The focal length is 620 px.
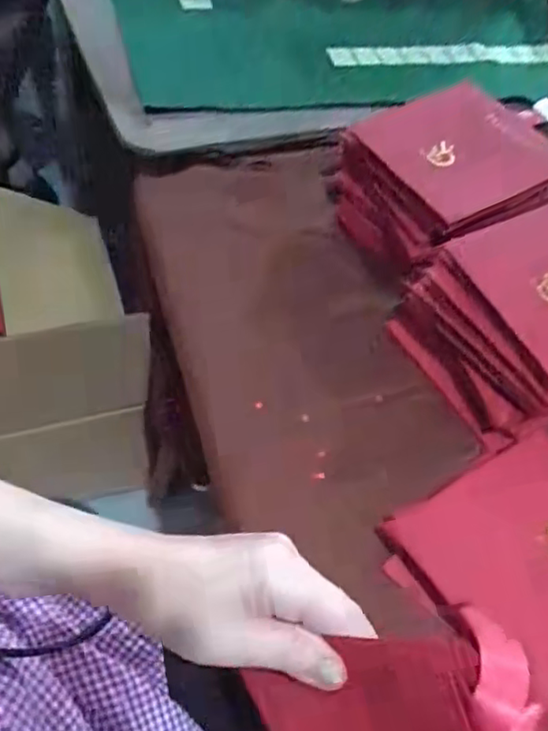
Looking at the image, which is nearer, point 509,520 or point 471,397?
point 509,520

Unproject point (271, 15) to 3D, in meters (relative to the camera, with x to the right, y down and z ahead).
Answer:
(-0.019, -0.532, 1.104)

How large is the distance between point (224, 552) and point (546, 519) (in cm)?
25.9

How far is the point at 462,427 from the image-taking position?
518 mm

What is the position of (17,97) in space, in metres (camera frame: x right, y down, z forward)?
(-0.393, -0.388, 0.971)

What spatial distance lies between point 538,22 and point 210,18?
47.4 cm

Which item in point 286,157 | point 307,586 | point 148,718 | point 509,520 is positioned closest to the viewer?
point 307,586

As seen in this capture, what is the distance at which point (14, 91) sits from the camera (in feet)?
3.15

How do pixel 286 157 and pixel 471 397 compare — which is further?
pixel 286 157

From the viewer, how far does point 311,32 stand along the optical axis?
3.772 ft

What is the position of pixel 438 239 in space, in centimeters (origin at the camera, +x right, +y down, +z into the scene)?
(12.5, -9.1, 54.8)

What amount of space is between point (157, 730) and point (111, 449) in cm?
42.8

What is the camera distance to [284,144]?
2.226ft

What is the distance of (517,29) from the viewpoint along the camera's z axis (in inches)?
40.70

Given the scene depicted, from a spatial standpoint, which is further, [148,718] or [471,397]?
[471,397]

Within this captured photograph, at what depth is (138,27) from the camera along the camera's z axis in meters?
1.09

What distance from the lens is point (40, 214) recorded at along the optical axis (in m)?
0.96

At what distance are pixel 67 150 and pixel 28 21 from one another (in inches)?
7.45

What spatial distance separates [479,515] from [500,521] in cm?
1.3

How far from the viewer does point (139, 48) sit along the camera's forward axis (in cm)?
114.7

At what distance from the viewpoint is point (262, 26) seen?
1.13 meters

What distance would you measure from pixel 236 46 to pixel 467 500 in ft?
3.18

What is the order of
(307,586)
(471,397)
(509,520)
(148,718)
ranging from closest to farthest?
(307,586), (148,718), (509,520), (471,397)
